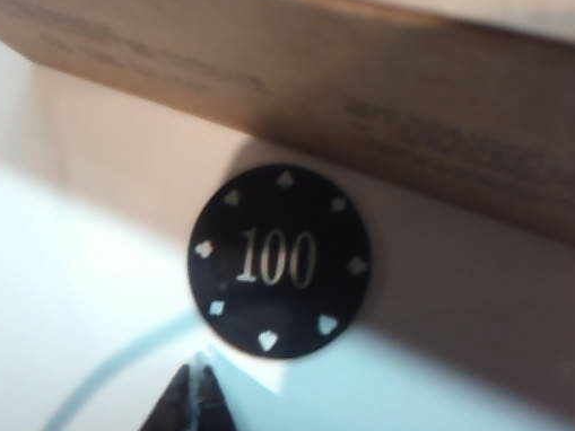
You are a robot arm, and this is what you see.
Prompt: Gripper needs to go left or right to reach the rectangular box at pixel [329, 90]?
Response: right

